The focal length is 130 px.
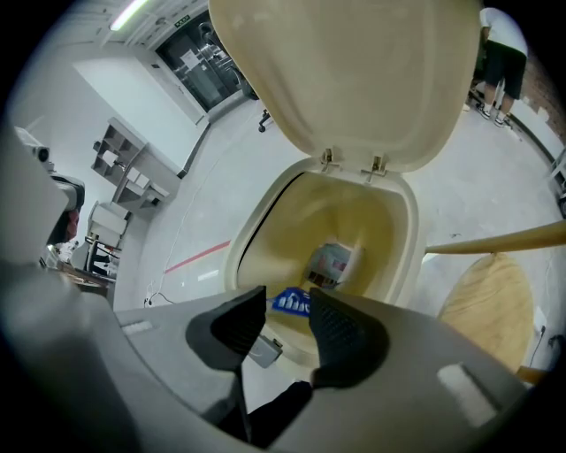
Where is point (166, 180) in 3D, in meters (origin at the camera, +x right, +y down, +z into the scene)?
(-1.574, -0.556, 1.368)

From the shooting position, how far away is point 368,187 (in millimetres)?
157

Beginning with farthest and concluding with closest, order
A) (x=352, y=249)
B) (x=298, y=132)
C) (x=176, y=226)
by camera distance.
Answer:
1. (x=176, y=226)
2. (x=352, y=249)
3. (x=298, y=132)

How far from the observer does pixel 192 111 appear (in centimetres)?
210.1

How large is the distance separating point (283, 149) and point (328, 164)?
89.0 centimetres

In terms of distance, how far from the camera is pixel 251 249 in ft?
0.667

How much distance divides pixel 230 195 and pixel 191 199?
2.038ft

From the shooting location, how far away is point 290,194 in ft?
0.726

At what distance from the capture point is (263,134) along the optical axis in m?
1.174

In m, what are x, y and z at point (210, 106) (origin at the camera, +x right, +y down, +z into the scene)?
(-2.031, -3.083, 2.599)

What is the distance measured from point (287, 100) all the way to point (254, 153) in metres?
1.101

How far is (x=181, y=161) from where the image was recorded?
1.576 meters

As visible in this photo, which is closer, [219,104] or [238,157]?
[238,157]

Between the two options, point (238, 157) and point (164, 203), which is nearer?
point (238, 157)

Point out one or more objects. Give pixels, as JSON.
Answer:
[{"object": "blue wrapper", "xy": [291, 301]}]

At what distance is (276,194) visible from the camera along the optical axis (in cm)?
20.4

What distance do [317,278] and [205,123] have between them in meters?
3.873

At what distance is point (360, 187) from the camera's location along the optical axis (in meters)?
0.167
